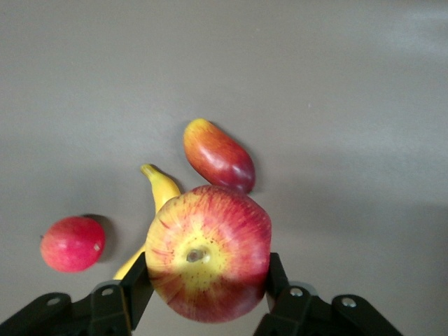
Input: Find the true width of the apple.
(A) 224 mm
(B) 33 mm
(C) 63 mm
(D) 119 mm
Output: (C)
Input: Ranking the banana and the apple by distance from the camera, which comes out farther?
(A) the apple
(B) the banana
Output: (B)
